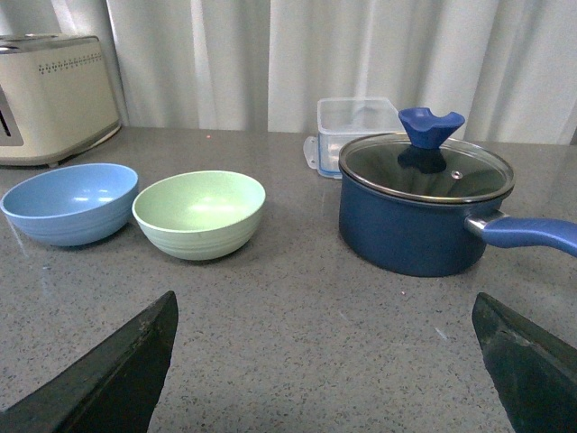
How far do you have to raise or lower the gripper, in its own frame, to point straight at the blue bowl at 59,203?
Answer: 12.2 centimetres down
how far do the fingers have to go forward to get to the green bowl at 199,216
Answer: approximately 28.7 centimetres
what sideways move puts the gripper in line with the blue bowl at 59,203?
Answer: 27.9 centimetres to the left
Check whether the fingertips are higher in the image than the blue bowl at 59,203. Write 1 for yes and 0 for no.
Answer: 0
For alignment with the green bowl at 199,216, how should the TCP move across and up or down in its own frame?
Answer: 11.2 centimetres to the left, 13.4 centimetres down
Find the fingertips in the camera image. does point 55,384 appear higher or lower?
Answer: lower
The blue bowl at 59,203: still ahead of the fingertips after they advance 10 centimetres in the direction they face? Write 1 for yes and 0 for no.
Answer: 1
